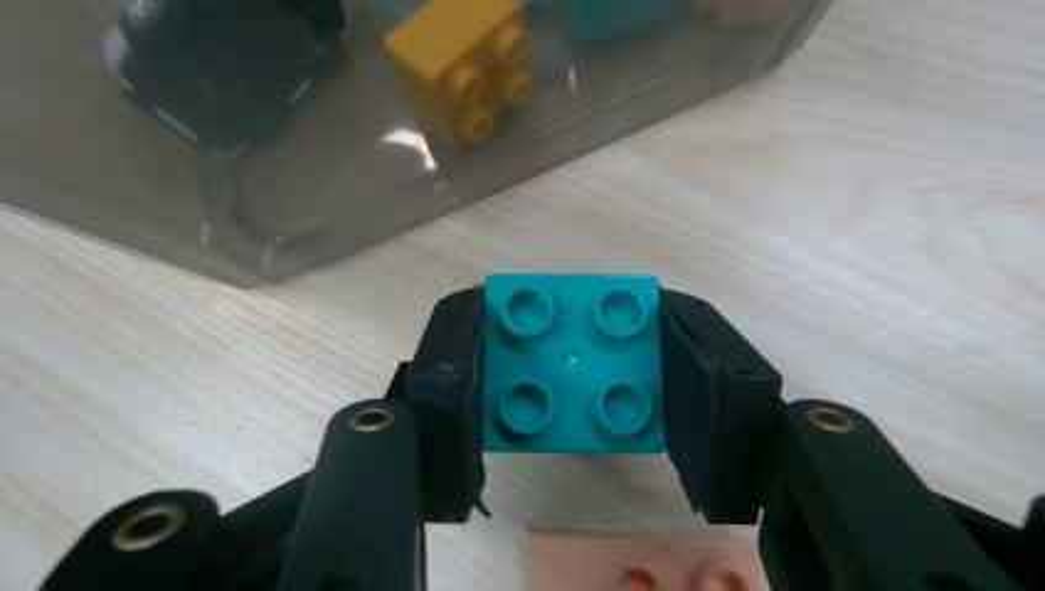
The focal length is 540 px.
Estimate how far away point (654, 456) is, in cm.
13.0
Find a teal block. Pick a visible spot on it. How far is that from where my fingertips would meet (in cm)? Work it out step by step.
Where the fingertips would meet: pixel (564, 326), depth ≈ 11.2 cm
Teal block: pixel (570, 331), depth ≈ 8.5 cm
Ahead = object depth - fingertip depth = 8.5 - 11.2 = -2.7 cm
Right of the fingertips ≈ -0.1 cm
Down from the fingertips ≈ -0.1 cm
Total distance = √(ahead² + right² + down²) = √((-2.7)² + (-0.1)² + (-0.1)²) = 2.7 cm
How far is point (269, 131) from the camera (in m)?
0.098
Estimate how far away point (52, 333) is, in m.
0.159
